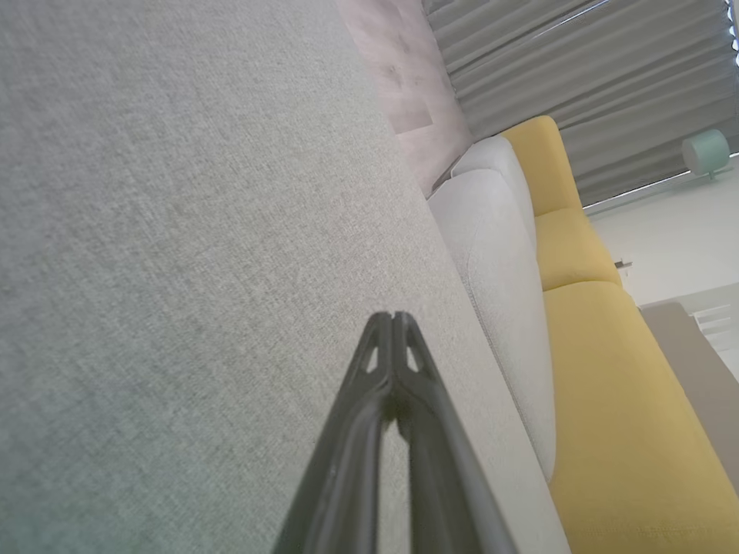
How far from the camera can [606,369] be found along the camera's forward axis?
1042 mm

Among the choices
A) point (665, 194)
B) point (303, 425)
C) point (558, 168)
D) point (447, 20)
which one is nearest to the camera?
point (303, 425)

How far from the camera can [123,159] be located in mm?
127

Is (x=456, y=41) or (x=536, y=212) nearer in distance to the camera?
(x=536, y=212)

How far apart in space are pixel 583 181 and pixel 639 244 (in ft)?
3.973

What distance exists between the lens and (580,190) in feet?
10.858

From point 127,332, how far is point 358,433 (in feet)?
0.279

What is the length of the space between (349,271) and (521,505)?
294mm

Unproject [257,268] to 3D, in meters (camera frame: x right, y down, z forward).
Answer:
(-0.046, -0.003, 0.159)

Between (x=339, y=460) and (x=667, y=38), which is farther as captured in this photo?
(x=667, y=38)

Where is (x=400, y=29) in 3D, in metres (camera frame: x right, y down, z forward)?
(0.181, -1.424, 2.200)

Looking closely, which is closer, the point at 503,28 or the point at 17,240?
the point at 17,240

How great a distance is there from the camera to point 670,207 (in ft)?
8.374

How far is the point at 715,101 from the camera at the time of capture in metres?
2.745

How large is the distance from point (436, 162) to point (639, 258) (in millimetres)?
1324

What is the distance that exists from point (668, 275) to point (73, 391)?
2364 mm

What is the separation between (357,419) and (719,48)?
4.038 m

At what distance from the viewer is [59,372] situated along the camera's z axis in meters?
0.099

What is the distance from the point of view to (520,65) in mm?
3102

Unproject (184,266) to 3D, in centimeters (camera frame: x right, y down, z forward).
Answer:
(-6.4, -0.3, 13.4)

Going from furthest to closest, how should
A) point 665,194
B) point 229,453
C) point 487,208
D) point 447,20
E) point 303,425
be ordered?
point 447,20 → point 665,194 → point 487,208 → point 303,425 → point 229,453

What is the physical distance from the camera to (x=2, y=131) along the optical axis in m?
0.103

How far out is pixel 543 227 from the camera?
2.346 meters
